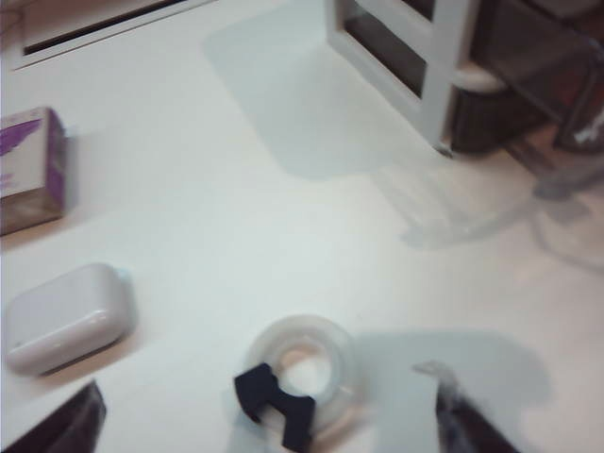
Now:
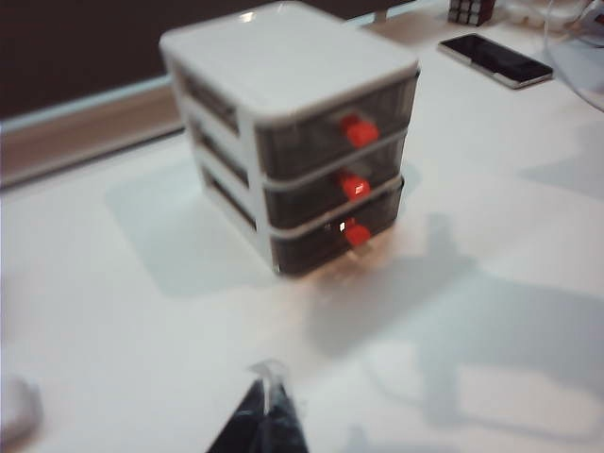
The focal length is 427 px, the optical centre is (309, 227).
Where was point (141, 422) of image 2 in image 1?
[265, 338]
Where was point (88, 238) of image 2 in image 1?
[184, 96]
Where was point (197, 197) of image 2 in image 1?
[320, 48]
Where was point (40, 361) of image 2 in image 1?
[132, 245]
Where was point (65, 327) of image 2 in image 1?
[162, 204]
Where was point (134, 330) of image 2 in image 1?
[249, 216]
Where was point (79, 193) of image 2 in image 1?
[171, 41]
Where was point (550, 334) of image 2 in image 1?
out of view
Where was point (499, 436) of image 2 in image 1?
out of view
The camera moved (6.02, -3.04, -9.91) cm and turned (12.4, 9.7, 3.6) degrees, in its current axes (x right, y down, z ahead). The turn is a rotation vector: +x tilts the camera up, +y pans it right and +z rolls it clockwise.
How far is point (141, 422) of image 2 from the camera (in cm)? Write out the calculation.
Same point in image 1: (265, 338)
Lens distortion: small
Without the rotation = (265, 338) rotated by (-12.4, -9.7, -3.6) degrees = (194, 456)
Disparity in x = 194 − 141 = 53 px
Pixels from centre = 194 − 309 = -115 px
Depth = (focal length × move right − pixels from centre × move ahead) / disparity = (427 × 6.02 − (-115) × (-9.91)) / 53 = (2570.54 − 1139.65) / 53 = 1430.89 / 53 = 27.0 cm
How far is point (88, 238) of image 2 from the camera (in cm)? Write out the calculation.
Same point in image 1: (184, 96)
Lens distortion: small
Without the rotation = (184, 96) rotated by (-12.4, -9.7, -3.6) degrees = (102, 198)
Disparity in y = 198 − 238 = -40 px
Pixels from centre = 198 − 227 = -29 px
Depth = (focal length × move down − pixels from centre × move ahead) / disparity = (427 × (-3.04) − (-29) × (-9.91)) / (-40) = (-1298.08 − 287.39) / (-40) = -1585.47 / (-40) = 39.6 cm
